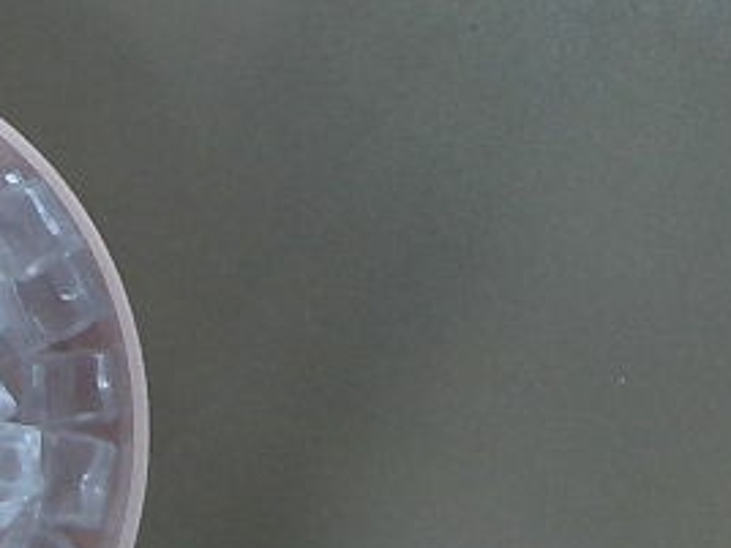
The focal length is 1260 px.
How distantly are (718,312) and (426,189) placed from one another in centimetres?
9.8

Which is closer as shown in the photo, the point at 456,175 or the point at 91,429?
the point at 91,429

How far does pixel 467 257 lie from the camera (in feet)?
1.336

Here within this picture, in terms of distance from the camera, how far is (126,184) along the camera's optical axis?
0.403 meters

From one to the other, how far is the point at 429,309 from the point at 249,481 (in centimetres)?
7.8

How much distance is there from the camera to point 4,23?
0.404 metres

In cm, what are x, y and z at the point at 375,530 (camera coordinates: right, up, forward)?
(0.2, -7.9, 40.2)

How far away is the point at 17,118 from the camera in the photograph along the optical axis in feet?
1.321

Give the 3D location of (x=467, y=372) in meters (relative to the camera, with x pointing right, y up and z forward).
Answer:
(0.032, -0.030, 0.405)

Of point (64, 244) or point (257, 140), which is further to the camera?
point (257, 140)

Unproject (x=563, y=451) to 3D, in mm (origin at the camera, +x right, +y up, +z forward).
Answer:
(60, -54, 406)

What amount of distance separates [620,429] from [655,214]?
0.068 meters

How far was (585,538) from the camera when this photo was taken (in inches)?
15.94

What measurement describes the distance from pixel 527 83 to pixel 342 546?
0.518ft

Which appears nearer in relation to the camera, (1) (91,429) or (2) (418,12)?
(1) (91,429)

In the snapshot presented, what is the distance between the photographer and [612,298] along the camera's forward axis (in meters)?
0.409

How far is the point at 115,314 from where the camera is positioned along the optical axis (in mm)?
309

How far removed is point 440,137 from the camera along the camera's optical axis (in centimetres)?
40.8

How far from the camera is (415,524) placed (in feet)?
1.321

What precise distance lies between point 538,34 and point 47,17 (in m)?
0.161

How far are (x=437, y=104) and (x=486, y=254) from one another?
51mm
